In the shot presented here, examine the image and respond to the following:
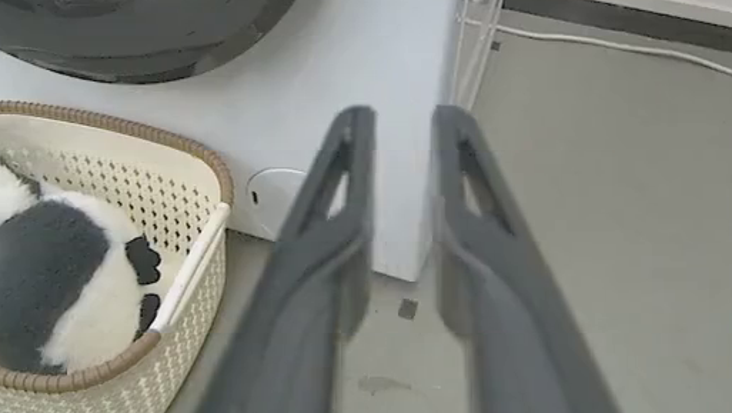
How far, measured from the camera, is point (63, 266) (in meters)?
0.562

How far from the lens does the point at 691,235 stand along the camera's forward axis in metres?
0.756

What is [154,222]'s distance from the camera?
691 millimetres

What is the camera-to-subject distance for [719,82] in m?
0.920

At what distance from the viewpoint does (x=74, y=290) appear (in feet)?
1.832

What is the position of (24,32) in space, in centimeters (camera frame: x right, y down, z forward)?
(-25.9, -13.1, 51.9)

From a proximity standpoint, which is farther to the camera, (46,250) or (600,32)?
(600,32)

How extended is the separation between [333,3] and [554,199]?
16.47 inches

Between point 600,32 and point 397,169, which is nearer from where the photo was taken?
point 397,169

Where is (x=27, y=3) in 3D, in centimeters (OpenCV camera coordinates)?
(-24.8, -14.7, 49.7)

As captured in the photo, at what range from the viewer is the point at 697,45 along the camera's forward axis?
37.63 inches

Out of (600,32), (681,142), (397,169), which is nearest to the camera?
(397,169)

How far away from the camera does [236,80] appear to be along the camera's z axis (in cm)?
54.6

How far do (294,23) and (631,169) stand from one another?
0.497m

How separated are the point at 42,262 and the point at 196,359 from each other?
15.5 centimetres

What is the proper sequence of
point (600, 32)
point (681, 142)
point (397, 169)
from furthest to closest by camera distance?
point (600, 32) → point (681, 142) → point (397, 169)

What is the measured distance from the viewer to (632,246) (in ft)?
2.444

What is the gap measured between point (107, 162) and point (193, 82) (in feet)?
0.470

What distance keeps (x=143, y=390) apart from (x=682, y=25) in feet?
2.684

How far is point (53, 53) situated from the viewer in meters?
0.525

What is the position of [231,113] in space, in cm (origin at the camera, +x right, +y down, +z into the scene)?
(-11.1, -7.7, 57.5)

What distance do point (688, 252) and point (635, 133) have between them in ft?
0.585
